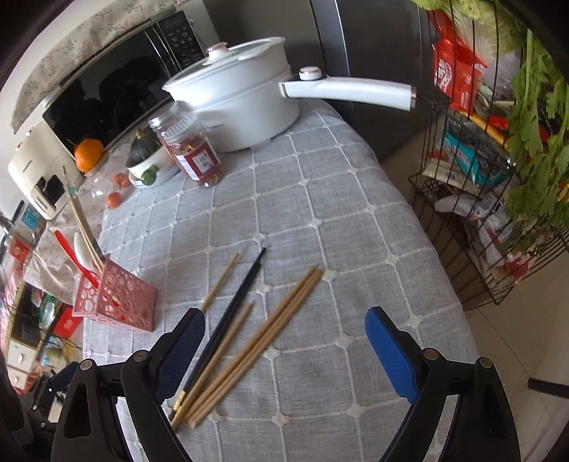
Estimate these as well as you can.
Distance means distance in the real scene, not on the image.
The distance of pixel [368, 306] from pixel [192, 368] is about 8.0 inches.
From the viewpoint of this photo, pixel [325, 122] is 14.0 inches away.
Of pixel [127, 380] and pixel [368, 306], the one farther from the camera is pixel [368, 306].
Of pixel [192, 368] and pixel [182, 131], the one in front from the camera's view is pixel [192, 368].
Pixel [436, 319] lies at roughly 6.6 inches from the camera.
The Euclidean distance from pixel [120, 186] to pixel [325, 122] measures 20.0 inches.
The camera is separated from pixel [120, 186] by 16.7 inches.
